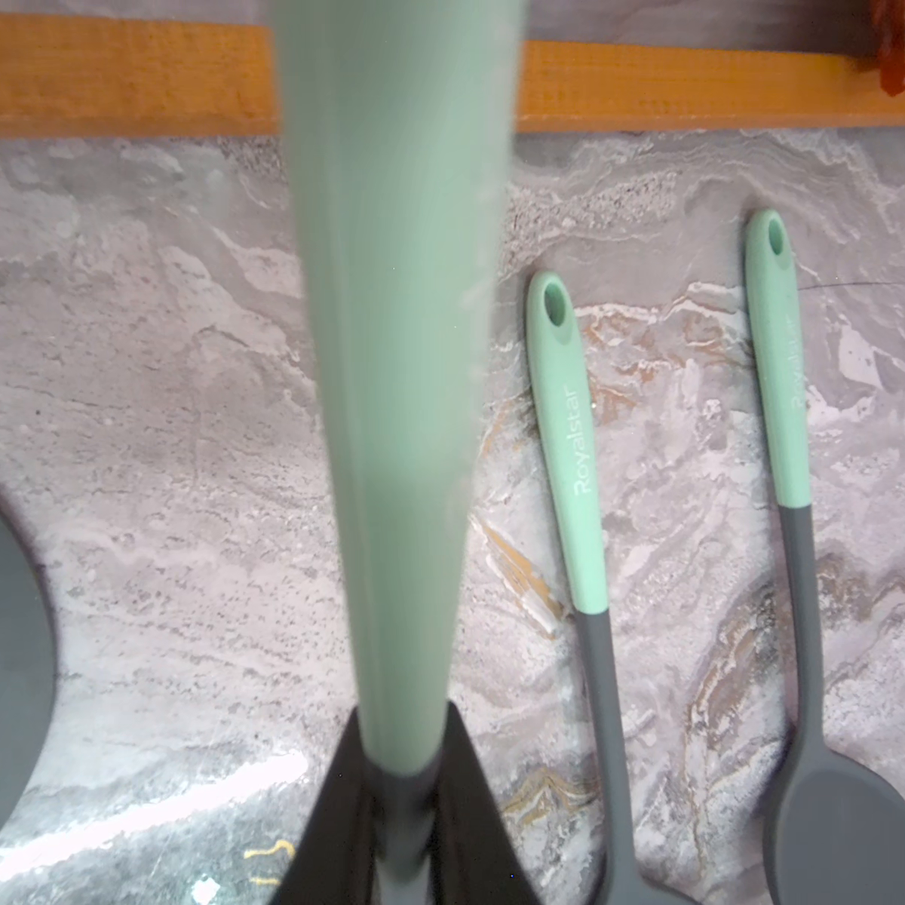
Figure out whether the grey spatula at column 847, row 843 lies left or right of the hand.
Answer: right
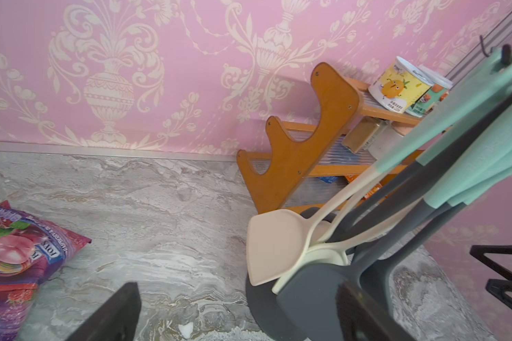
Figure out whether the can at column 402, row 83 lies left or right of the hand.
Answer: right
